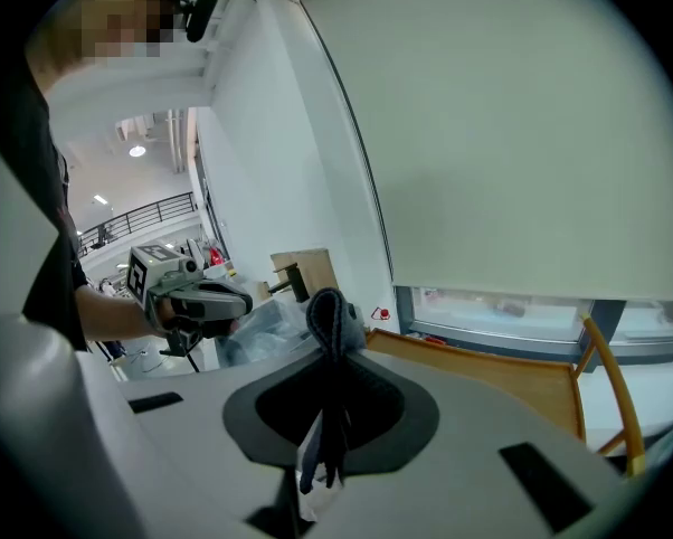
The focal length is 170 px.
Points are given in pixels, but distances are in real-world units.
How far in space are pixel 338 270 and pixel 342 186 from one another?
11.75 inches

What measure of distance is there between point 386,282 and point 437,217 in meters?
0.342

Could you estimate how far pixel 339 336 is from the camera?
102mm

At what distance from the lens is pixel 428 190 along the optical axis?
0.481 metres

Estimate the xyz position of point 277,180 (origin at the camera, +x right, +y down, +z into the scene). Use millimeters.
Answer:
(-269, -407, 691)

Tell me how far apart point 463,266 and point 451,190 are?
252mm

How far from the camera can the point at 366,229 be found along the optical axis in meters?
0.622

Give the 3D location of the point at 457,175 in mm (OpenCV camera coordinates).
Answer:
(365, -283, 398)

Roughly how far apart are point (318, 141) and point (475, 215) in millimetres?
546

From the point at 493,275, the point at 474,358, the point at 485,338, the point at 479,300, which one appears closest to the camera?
the point at 474,358

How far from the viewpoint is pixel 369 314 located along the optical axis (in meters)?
0.644

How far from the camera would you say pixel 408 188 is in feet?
1.725

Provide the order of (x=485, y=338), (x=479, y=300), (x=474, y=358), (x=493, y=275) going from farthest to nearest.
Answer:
(x=479, y=300)
(x=485, y=338)
(x=493, y=275)
(x=474, y=358)

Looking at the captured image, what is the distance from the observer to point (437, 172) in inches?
17.23

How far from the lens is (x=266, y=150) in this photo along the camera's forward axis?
66.8 centimetres

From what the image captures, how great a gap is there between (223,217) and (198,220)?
488.0 centimetres

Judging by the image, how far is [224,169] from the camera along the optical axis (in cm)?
123.7

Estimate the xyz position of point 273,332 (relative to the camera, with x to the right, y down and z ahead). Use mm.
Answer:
(-307, 308, 761)

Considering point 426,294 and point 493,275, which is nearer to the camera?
point 493,275

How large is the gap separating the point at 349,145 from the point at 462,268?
61.1 cm

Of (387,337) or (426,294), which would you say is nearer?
(387,337)

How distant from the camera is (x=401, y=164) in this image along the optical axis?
1.659ft

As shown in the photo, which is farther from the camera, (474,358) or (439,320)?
(439,320)
